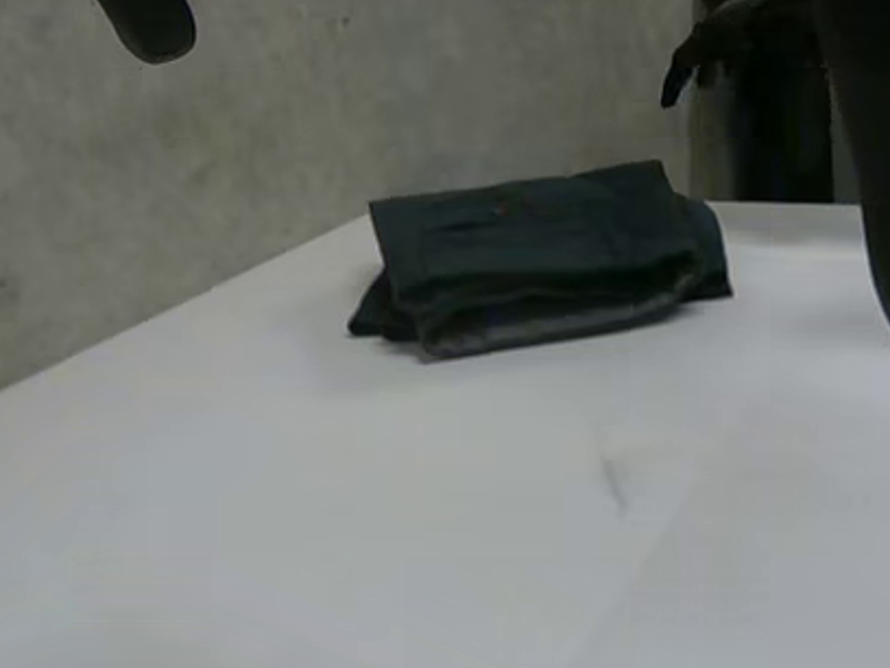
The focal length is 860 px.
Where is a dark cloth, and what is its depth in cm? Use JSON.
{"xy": [526, 263], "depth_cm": 54.7}
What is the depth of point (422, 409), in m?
0.50
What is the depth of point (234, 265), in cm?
83.6
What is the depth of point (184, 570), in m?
0.39
